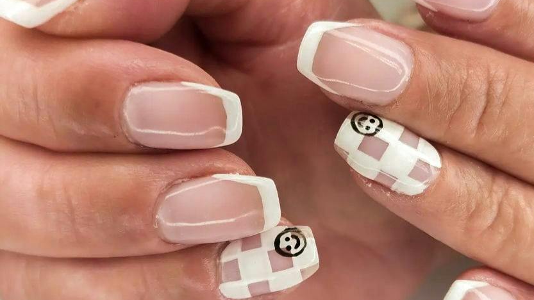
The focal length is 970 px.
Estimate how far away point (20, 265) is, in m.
0.148
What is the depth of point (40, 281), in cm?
14.6
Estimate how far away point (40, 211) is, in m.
0.136
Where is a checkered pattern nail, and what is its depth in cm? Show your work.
Position in the image: (387, 152)
Opposite edges: (340, 129), (434, 177)
Apparent size = sqrt((434 - 340)**2 + (177 - 129)**2) = 106 px
Physical size ~ 1.5 cm
Distance = focal length * physical size / apparent size = 970 * 1.5 / 106 = 13.7 cm
